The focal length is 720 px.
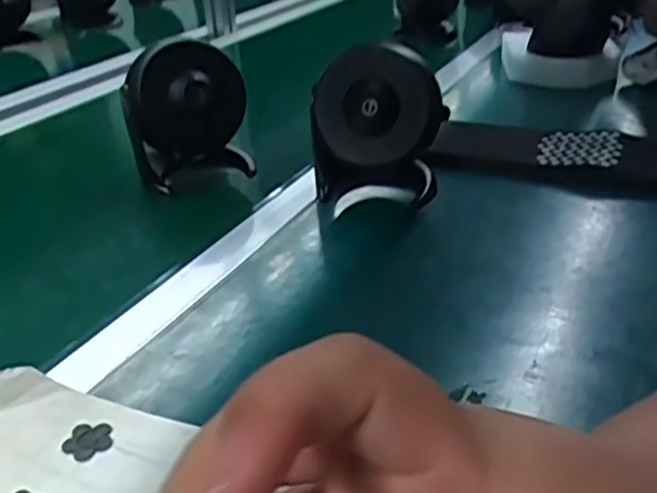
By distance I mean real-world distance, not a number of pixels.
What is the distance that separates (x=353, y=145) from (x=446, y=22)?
702mm

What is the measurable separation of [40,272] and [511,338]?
369 millimetres

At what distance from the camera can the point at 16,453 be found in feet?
1.315

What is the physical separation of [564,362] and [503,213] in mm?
217

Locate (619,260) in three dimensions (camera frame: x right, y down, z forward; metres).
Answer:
(0.225, 0.011, 0.546)

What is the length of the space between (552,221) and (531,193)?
0.059 meters

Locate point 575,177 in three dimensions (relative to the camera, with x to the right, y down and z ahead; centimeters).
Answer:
(23.9, -6.6, 68.6)

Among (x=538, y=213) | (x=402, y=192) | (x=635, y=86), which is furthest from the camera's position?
(x=635, y=86)

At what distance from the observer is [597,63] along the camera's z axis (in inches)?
37.01

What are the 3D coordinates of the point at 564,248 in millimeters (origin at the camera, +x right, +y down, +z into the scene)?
(190, 1, 571)

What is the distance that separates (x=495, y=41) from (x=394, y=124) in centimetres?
79.5

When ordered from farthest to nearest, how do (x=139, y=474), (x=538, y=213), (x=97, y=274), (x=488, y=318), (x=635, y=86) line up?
1. (x=635, y=86)
2. (x=538, y=213)
3. (x=97, y=274)
4. (x=488, y=318)
5. (x=139, y=474)

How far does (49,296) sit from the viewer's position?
0.548 m

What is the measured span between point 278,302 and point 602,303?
0.228 m

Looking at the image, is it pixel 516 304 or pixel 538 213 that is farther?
pixel 538 213

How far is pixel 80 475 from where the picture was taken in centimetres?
38.8

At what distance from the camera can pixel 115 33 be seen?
1.542m

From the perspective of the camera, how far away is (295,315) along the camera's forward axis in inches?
20.19

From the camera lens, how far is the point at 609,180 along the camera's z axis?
0.658m

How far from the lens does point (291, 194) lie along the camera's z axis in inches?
28.06

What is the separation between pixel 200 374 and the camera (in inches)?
18.08

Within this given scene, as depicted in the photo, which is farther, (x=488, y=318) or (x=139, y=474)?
(x=488, y=318)

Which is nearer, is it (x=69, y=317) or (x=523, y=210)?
(x=69, y=317)
